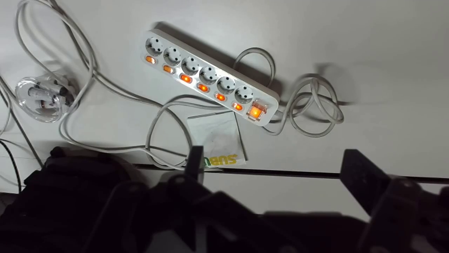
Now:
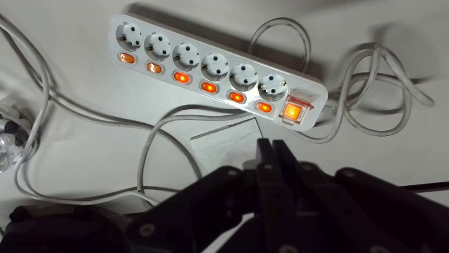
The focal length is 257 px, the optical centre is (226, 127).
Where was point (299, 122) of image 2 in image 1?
[259, 120]
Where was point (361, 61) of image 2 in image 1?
[305, 86]
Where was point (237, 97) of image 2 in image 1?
[220, 97]
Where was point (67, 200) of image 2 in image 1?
[93, 147]
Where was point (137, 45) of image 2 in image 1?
[158, 52]
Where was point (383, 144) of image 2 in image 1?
[319, 142]
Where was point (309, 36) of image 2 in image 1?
[275, 63]
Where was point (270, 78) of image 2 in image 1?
[244, 87]
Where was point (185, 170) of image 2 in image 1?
[180, 139]
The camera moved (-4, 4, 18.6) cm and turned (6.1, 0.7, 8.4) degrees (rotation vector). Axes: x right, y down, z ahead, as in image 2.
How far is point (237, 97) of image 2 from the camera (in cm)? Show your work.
Match in image 1: (220, 97)
Lens distortion: small
Corrected for the turn = (220, 97) rotated by (-6.1, -0.7, -8.4) degrees = (215, 126)
Disparity in y = 126 - 97 = 29 px
Pixels from centre = 126 - 127 = -1 px
Depth = (focal length * move down - pixels from centre * move ahead) / disparity = (257 * 4 - (-1) * 18.6) / 29 = (1028 - (-18.6)) / 29 = 1046.6 / 29 = 36.1 cm
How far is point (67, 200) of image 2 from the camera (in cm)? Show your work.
Match in image 1: (93, 147)
Lens distortion: small
Corrected for the turn = (93, 147) rotated by (-6.1, -0.7, -8.4) degrees = (93, 195)
Disparity in x = 93 - 67 = 26 px
Pixels from centre = 93 - 226 = -133 px
Depth = (focal length * move right - pixels from centre * move ahead) / disparity = (257 * (-4) - (-133) * 18.6) / 26 = (-1028 - (-2473.8)) / 26 = 1445.8 / 26 = 55.6 cm
